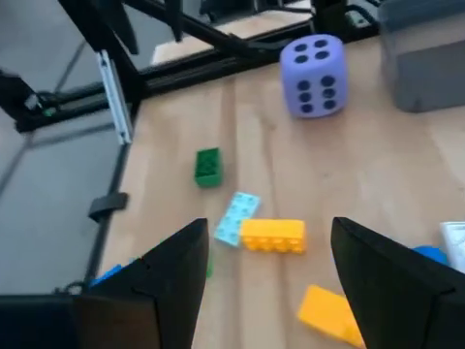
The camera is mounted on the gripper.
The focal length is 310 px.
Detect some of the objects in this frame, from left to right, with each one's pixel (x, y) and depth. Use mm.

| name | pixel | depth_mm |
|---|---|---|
| green toy brick | [208, 171] | 401 |
| light blue toy brick | [242, 206] | 368 |
| orange toy brick | [263, 235] | 315 |
| purple dice | [313, 67] | 371 |
| orange toy brick | [330, 313] | 255 |

